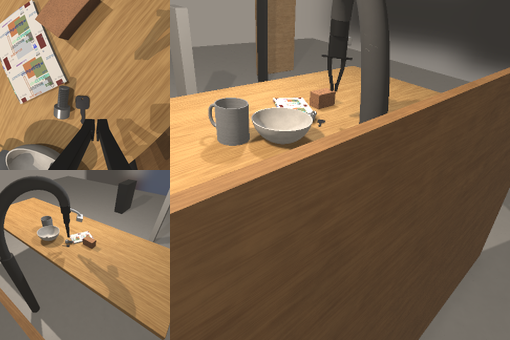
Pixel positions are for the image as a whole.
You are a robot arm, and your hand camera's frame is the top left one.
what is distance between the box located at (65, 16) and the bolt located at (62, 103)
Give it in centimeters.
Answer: 14.7 cm.
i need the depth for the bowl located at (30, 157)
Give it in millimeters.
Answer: 318 mm.
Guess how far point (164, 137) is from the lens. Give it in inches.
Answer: 25.2 in.
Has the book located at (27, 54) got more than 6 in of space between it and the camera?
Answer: Yes.
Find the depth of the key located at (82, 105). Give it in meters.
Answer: 0.262 m.
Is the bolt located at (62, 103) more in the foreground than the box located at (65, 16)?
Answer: No.
